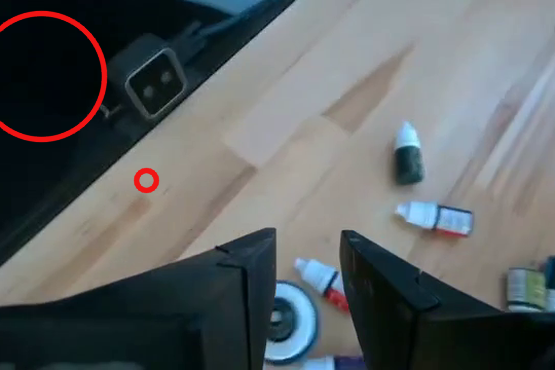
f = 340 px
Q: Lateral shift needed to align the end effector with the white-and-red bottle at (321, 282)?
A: 1.4 centimeters to the right
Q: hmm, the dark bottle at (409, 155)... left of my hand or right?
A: Right
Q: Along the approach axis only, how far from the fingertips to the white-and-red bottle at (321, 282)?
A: About 7.9 centimeters
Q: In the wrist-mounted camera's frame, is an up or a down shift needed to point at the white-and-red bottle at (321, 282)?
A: Down
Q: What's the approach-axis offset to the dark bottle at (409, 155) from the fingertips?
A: About 13.9 centimeters
